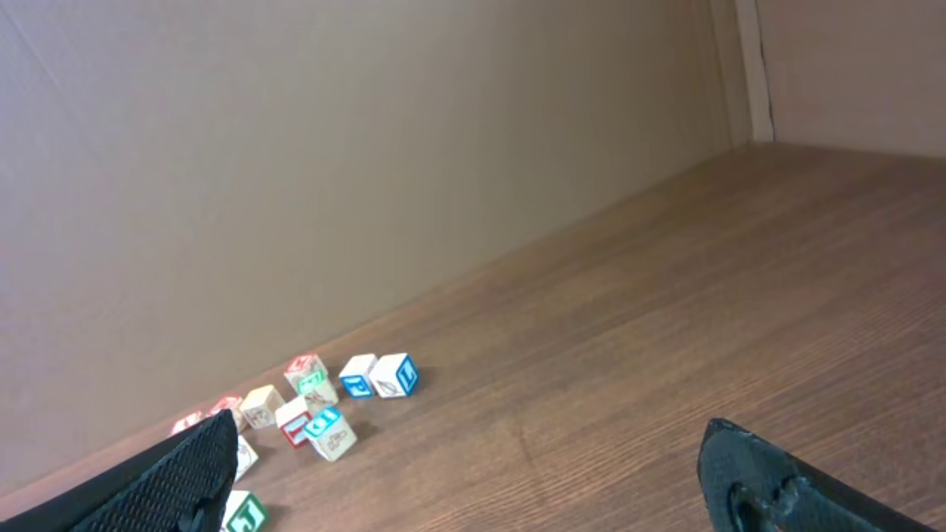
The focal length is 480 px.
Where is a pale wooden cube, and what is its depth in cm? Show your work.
Position in the image: (263, 399)
Opposite edges: (251, 390), (273, 422)
Size in the image = sqrt((273 - 251)^2 + (422 - 390)^2) = 39 px
Actual size ≈ 4.3 cm
Depth = focal length * actual size / size in the image = 480 * 4.3 / 39 = 52.9 cm
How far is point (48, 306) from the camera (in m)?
0.554
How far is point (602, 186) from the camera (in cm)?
65.8
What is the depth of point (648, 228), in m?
0.572
